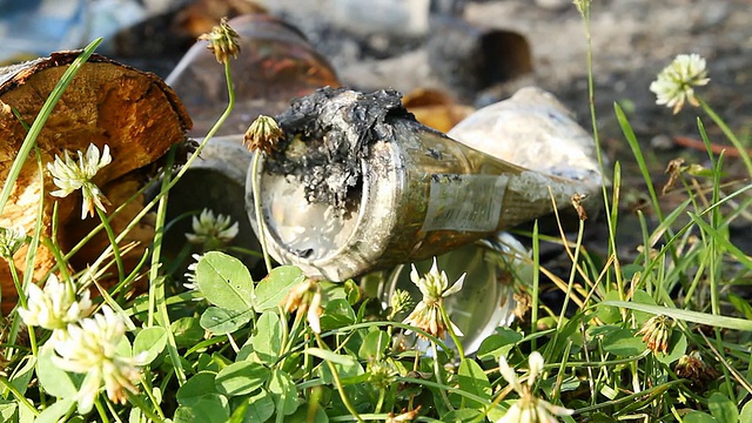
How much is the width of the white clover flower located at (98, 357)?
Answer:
Approx. 2.1 centimeters
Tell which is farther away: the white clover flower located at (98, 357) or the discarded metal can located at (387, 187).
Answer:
The discarded metal can
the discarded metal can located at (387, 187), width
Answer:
Approx. 6.9 centimeters
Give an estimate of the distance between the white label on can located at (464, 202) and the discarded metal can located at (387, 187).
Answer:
Approx. 4.4 centimeters
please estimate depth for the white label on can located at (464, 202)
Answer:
Approx. 48.8 centimeters
